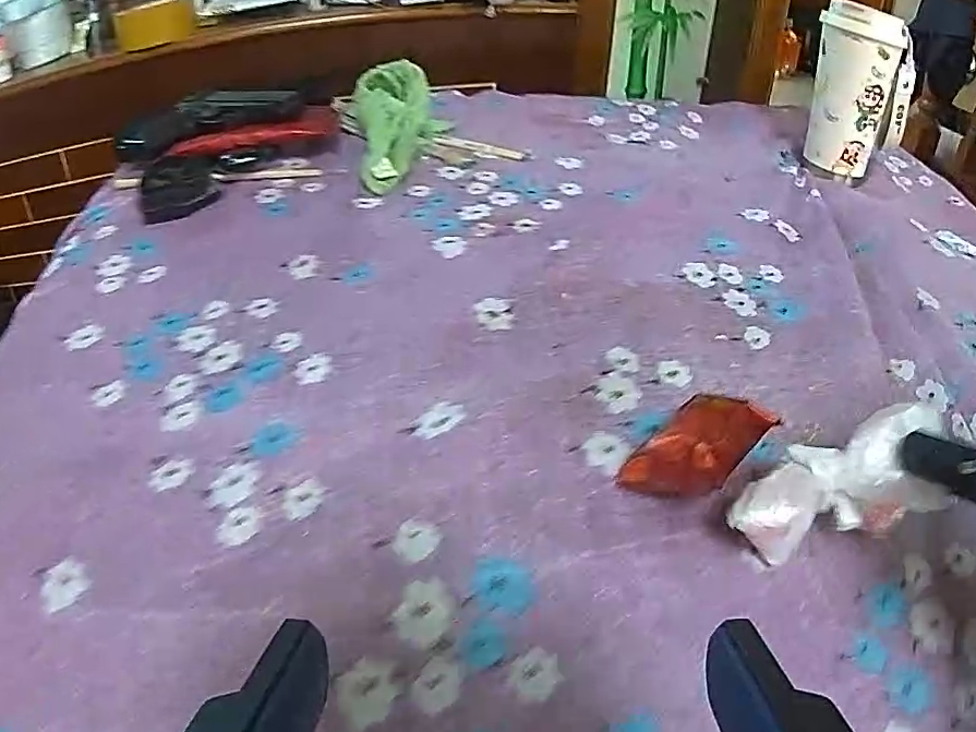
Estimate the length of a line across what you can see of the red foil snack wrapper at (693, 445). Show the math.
Real size ≈ 3.5 cm
Edge pixels: (669, 421), (726, 478)
Size in pixels = √((726 - 669)² + (478 - 421)²) = 81 px
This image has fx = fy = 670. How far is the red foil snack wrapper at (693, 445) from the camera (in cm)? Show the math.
Depth = focal length × real size / size in pixels = 670 × 3.5 / 81 = 29.0 cm
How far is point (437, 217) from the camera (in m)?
0.455
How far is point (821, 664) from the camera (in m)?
0.236
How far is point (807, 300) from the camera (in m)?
0.414
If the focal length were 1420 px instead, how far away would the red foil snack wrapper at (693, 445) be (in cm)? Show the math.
Depth = focal length × real size / size in pixels = 1420 × 3.5 / 81 = 61.4 cm
